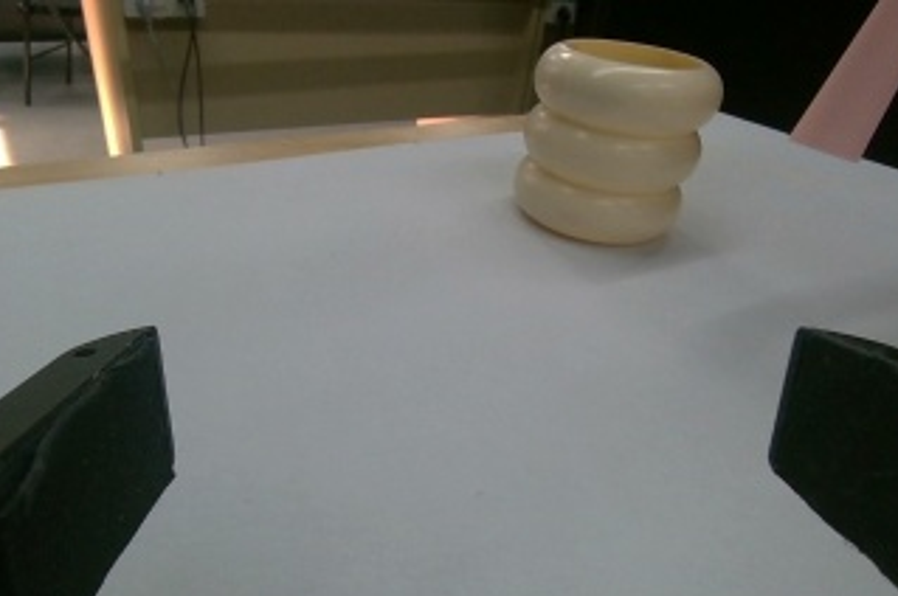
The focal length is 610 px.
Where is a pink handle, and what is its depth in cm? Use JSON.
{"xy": [865, 77], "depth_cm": 26.4}
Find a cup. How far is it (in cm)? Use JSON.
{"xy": [617, 139], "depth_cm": 32.7}
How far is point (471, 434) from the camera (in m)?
0.22
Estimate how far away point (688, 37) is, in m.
1.11
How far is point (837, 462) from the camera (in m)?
0.08
